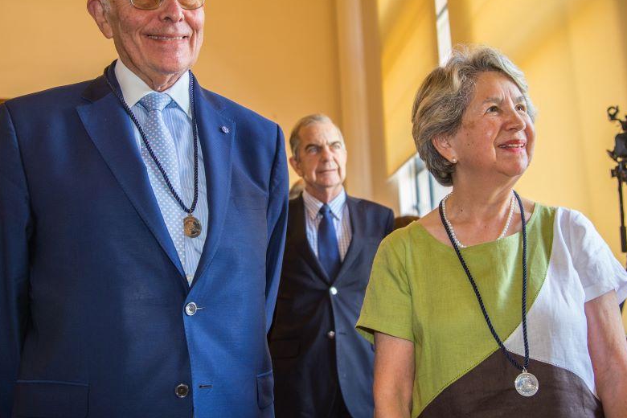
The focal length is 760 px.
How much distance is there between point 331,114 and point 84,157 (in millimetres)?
7827

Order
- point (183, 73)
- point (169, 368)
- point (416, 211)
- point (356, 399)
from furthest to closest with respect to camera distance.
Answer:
point (416, 211)
point (356, 399)
point (183, 73)
point (169, 368)

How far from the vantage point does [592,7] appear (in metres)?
3.92

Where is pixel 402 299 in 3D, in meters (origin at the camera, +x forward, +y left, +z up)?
(1.84, -0.21, -0.22)

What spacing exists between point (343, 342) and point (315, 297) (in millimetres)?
212

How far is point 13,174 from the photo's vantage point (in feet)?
5.09

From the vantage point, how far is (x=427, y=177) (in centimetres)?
760

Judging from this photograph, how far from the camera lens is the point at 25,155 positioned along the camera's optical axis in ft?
5.17

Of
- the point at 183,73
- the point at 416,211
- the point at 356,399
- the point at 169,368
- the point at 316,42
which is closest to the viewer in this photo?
the point at 169,368

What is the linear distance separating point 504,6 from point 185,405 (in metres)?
4.12

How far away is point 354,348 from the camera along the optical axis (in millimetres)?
3045

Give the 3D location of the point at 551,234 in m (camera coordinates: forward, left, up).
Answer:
(1.86, -0.58, -0.06)

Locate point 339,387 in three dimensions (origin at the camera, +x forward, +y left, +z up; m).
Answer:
(2.98, -0.10, -0.69)

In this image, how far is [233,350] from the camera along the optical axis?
158 cm

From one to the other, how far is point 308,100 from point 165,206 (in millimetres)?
7856

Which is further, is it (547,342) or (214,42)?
(214,42)

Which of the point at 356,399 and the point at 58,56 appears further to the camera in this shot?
the point at 58,56

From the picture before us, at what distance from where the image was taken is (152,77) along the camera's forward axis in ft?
5.69

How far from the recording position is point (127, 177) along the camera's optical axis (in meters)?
1.57

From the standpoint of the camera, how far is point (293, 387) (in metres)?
2.99

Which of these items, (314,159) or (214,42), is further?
(214,42)

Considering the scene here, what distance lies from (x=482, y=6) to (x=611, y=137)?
1922 millimetres

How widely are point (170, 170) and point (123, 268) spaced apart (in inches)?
10.3
